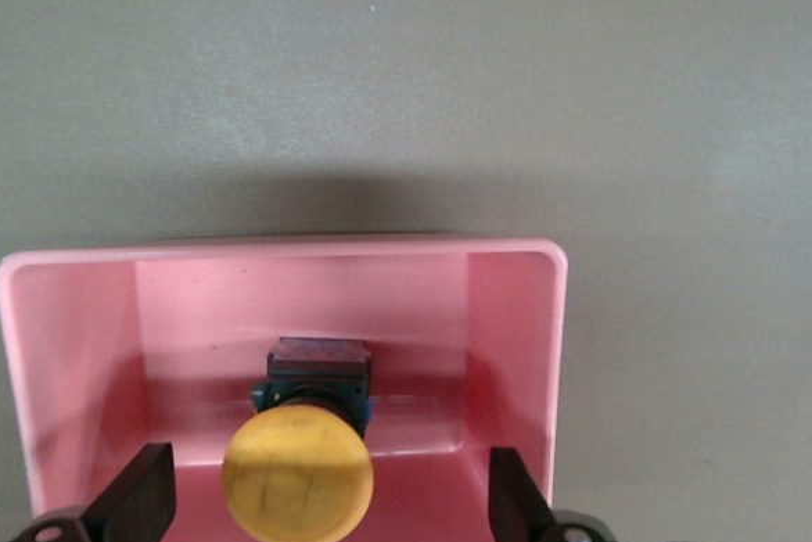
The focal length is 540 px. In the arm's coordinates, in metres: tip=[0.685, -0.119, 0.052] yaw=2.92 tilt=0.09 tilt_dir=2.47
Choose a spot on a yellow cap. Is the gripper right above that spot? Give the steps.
Yellow cap: pixel (299, 478)
Going straight down, the gripper lands at: (336, 460)
Gap right in the picture ≈ -0.009 m
Gap up in the picture ≈ 0.012 m, after correcting for the viewing angle (in raw pixels, the point is below the landing spot)
Picture right, in the arm's axes = (cos(yaw), sin(yaw)) = (cos(2.92), sin(2.92)) = (-0.976, 0.220)
Picture up, in the arm's axes = (-sin(yaw), cos(yaw)) = (-0.220, -0.976)
Move = gap right × picture right + gap up × picture up = -0.009 × (-0.976, 0.220) + 0.012 × (-0.220, -0.976) = (0.006, -0.014) m
Goal = tip + move = (0.685, -0.119) + (0.006, -0.014) = (0.691, -0.133) m
Length of the move = √(0.006² + (-0.014)²) = 0.015 m
Lined up (within 0.02 m)? 0.015 < 0.02, so yes
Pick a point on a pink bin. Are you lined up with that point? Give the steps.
Pink bin: pixel (139, 345)
Going straight down, the gripper lands at: (336, 460)
Gap right in the picture ≈ -0.072 m
Gap up in the picture ≈ 0.025 m
Picture right, in the arm's axes = (cos(yaw), sin(yaw)) = (cos(2.92), sin(2.92)) = (-0.976, 0.220)
Picture up, in the arm's axes = (-sin(yaw), cos(yaw)) = (-0.220, -0.976)
Move = gap right × picture right + gap up × picture up = -0.072 × (-0.976, 0.220) + 0.025 × (-0.220, -0.976) = (0.065, -0.040) m
Goal = tip + move = (0.685, -0.119) + (0.065, -0.040) = (0.750, -0.159) m
Length of the move = √(0.065² + (-0.040)²) = 0.076 m
Lined up (within 0.02 m)? 0.076 ≥ 0.02, so no
